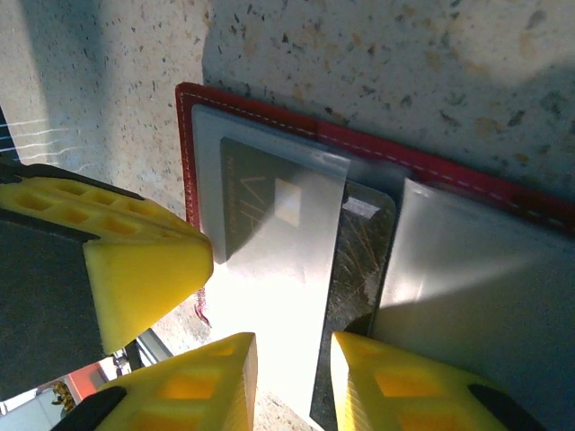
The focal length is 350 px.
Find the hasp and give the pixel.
not in this picture
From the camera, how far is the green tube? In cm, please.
not in this picture
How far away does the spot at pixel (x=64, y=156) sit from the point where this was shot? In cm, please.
about 29.0 cm
